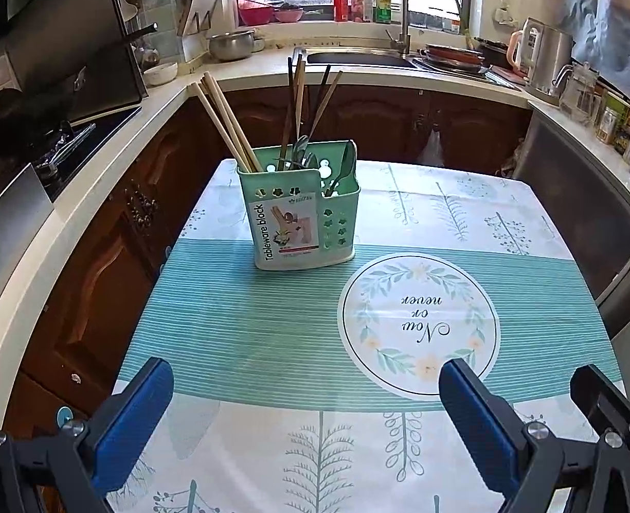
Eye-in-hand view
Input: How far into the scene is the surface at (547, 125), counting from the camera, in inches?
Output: ~29.1 in
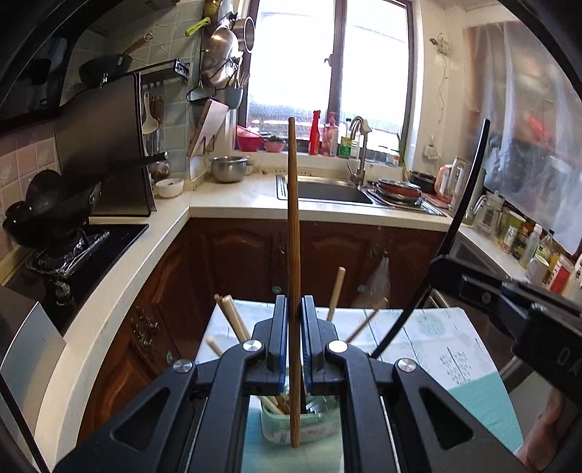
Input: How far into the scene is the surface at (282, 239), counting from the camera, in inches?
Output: ~30.7 in
